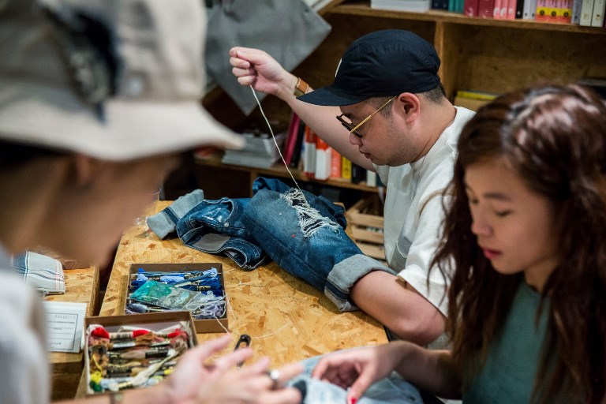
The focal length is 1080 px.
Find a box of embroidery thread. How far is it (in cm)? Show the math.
Position in the image: (134, 349)
Edges: (84, 368), (194, 327)
Size in pixels = √((194 − 84)² + (368 − 327)²) = 117 px
True size ≈ 19.3 cm
Depth = focal length × true size / size in pixels = 1080 × 19.3 / 117 = 178.2 cm
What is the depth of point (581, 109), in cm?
156.4
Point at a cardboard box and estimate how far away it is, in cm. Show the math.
Position in the image: (137, 323)
Edges: (84, 349), (189, 312)
Size in pixels = √((189 − 84)² + (349 − 312)²) = 111 px
True size ≈ 18.9 cm
Depth = focal length × true size / size in pixels = 1080 × 18.9 / 111 = 183.9 cm
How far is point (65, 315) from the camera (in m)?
1.90
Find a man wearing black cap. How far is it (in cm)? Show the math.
Position in the image: (393, 148)
Edges: (353, 44), (438, 335)
Size in pixels = √((438 − 353)² + (335 − 44)²) = 303 px
True size ≈ 60.3 cm
Depth = focal length × true size / size in pixels = 1080 × 60.3 / 303 = 214.9 cm
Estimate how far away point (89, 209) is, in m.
1.31
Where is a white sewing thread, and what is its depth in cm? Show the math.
Position in the image: (297, 195)
Edges: (248, 86), (315, 231)
Size in pixels = √((315 − 248)² + (231 − 86)²) = 160 px
True size ≈ 31.4 cm
Depth = focal length × true size / size in pixels = 1080 × 31.4 / 160 = 211.9 cm
